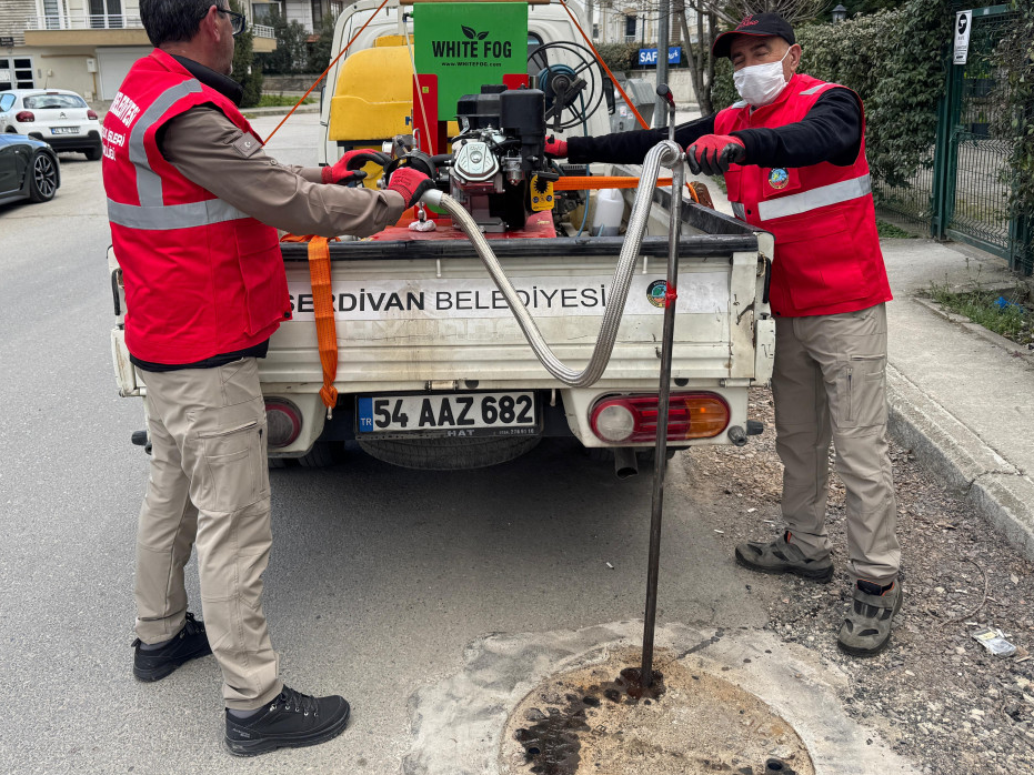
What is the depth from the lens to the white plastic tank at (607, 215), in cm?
499.2
